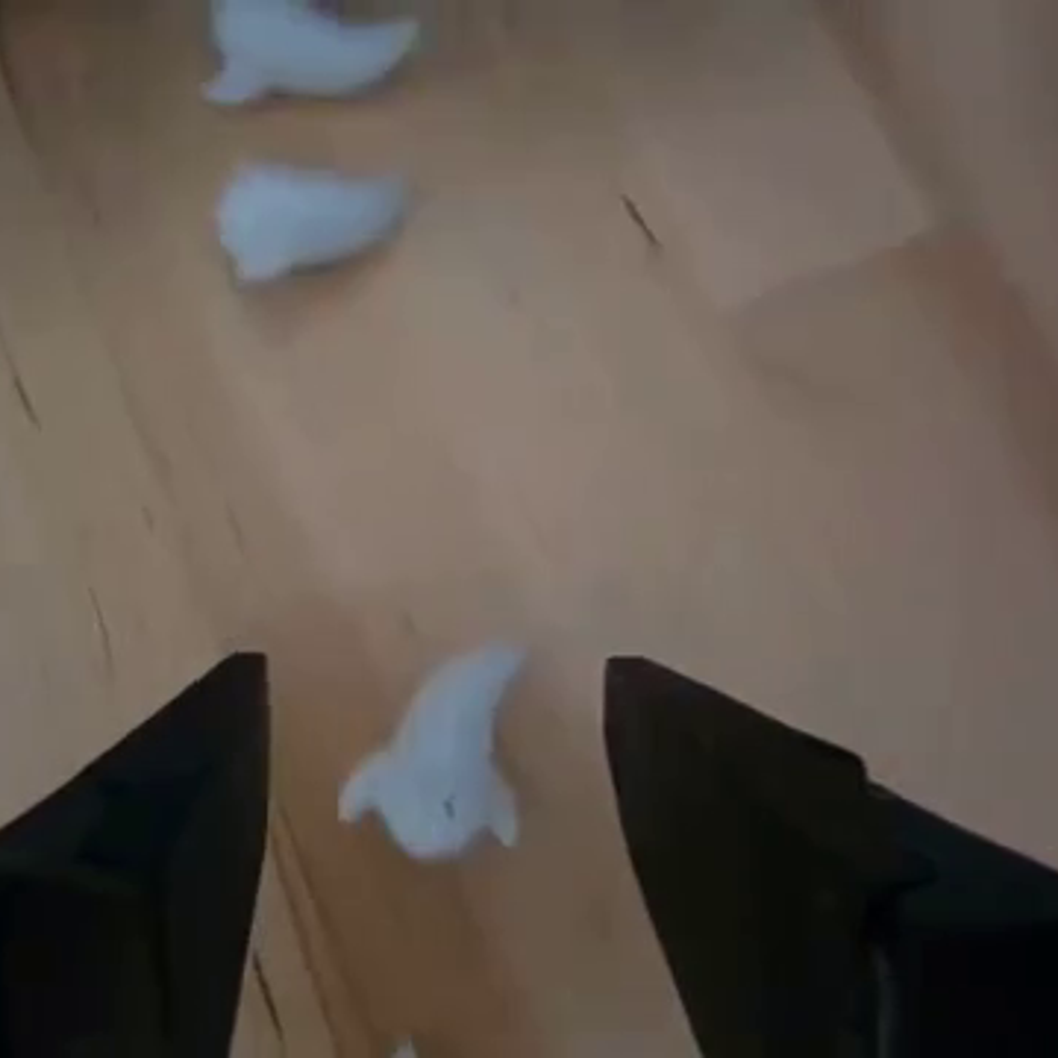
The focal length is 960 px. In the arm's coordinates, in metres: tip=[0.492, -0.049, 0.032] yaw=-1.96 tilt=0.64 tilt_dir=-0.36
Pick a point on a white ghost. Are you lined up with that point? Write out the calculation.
White ghost: at (433, 789)
Going straight down, the gripper lands at: (469, 725)
Gap right in the image: about -0.005 m
Gap up in the image: about -0.009 m
Image right, in the arm's axes = (cos(yaw), sin(yaw)) = (cos(-1.96), sin(-1.96)) = (-0.379, -0.925)
Image up, in the arm's axes = (-sin(yaw), cos(yaw)) = (0.925, -0.379)
Move = gap right * image right + gap up * image up = -0.005 * (-0.379, -0.925) + (-0.009) * (0.925, -0.379) = (-0.006, 0.008) m
Goal = tip + move = (0.492, -0.049) + (-0.006, 0.008) = (0.486, -0.041) m
Length of the move = sqrt((-0.006)^2 + 0.008^2) = 0.010 m
Lined up (within 0.02 m)? 0.010 < 0.02, so yes
